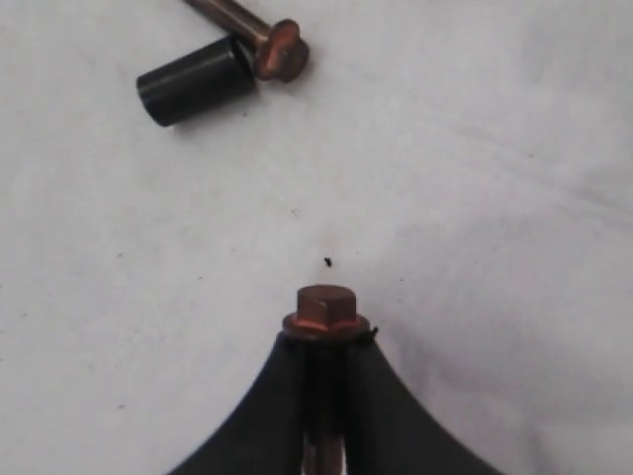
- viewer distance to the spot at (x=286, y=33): 6 in.
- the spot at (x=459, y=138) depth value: 6 in.
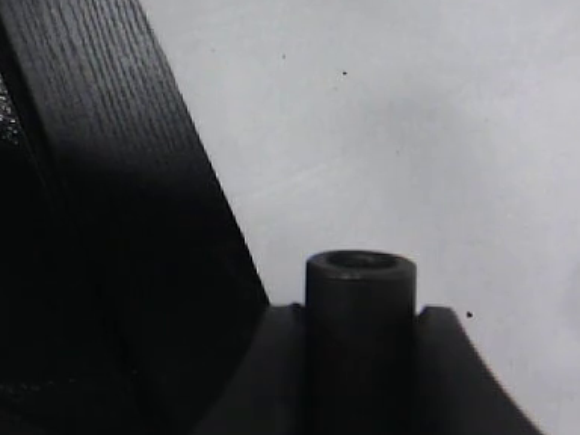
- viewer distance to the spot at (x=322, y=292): 4 in.
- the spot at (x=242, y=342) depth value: 12 in.
